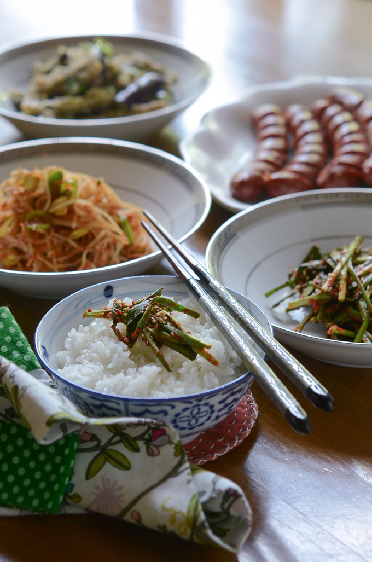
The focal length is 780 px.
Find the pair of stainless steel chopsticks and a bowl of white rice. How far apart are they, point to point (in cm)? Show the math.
Pair of stainless steel chopsticks: at (243, 344), depth ≈ 40.6 cm
Bowl of white rice: at (138, 366), depth ≈ 42.3 cm
Difference in the image plane ≈ 5.8 cm
Depth difference = 42.3 − 40.6 = 1.7 cm
Distance = √(difference in the image plane² + depth difference²) = √(5.8² + 1.7²) = 6.0 cm
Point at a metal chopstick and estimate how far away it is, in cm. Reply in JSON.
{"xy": [242, 347], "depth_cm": 40.4}
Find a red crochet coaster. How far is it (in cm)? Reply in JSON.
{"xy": [224, 433], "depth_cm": 43.4}
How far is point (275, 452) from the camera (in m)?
0.432
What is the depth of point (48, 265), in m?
0.576
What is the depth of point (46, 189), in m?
0.587
